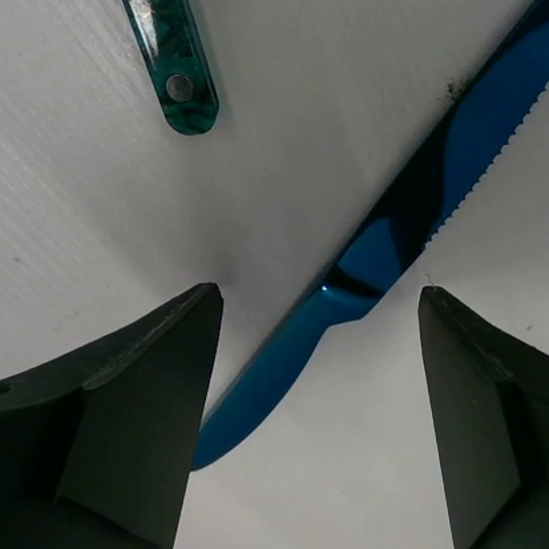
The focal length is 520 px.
How far forward, along the gripper's axis, is the serrated blue knife near (456, 153) from the tips of the jaws? Give it in inches.
About 0.7 inches.
right of the claw: the serrated blue knife near (456, 153)?
Yes.
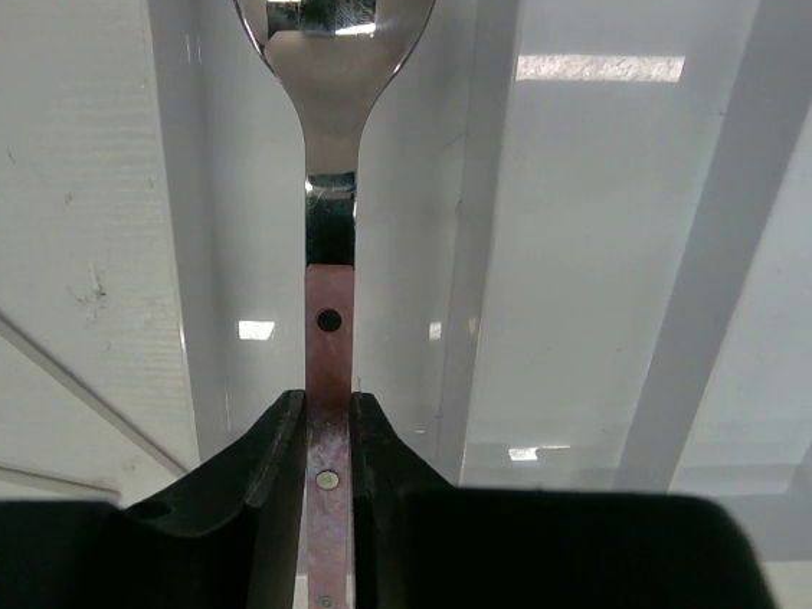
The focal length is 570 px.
How far forward, along the gripper's axis, is the spoon near (333, 41) from the tips of the jaws? Give it in inches.
About 1.5 inches.
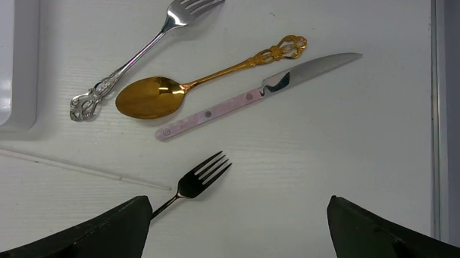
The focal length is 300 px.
How far forward, along the gripper's axis, is the pink-handled knife near (312, 68) from the tips of the jaws? Give it in inches.
About 8.0 inches.
